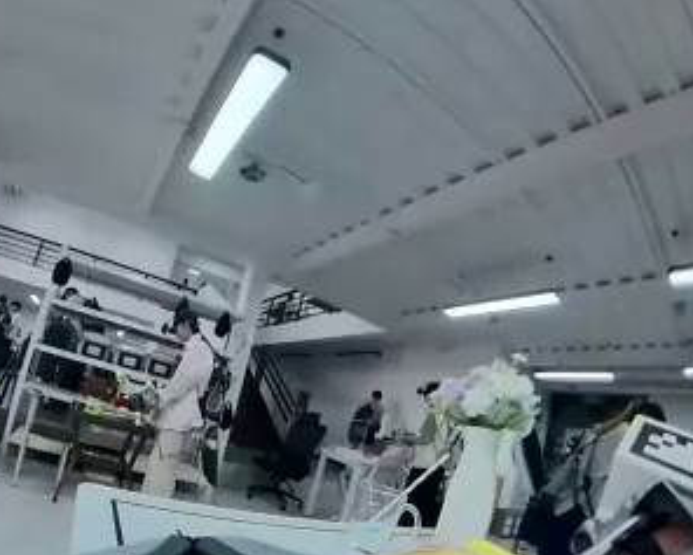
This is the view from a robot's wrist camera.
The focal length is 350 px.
> For my depth test, please say which of point x=464, y=167 and point x=22, y=546 is the farther object. Answer in a sentence.
Of point x=464, y=167 and point x=22, y=546, the one farther from the camera is point x=464, y=167.
> Distance between point x=434, y=361 and point x=22, y=546 please
Answer in a sentence.
The real-world distance between point x=434, y=361 and point x=22, y=546 is approximately 5.28 meters.
> Tell me by how much point x=434, y=361 is farther from the camera than point x=36, y=162. Answer in a sentence.
The difference in camera distance, point x=434, y=361 minus point x=36, y=162, is 2.59 meters.
> I'd like to know how much farther point x=179, y=221 is than point x=122, y=111 from where the camera is. Answer in a sentence.
Taking point x=122, y=111 as the reference, point x=179, y=221 is farther away by 1.40 meters.
> Find the depth of point x=132, y=158. Answer in a sentence.
Point x=132, y=158 is at a depth of 2.86 meters.
> Measure the straight-line distance from point x=464, y=167 to point x=36, y=162. Answer in a sentence.
The distance separating point x=464, y=167 and point x=36, y=162 is roughly 3.96 meters.
> Straight-line distance, point x=132, y=158 to point x=179, y=221? Answer in a sentence.
A straight line from point x=132, y=158 to point x=179, y=221 would be 1.01 meters long.
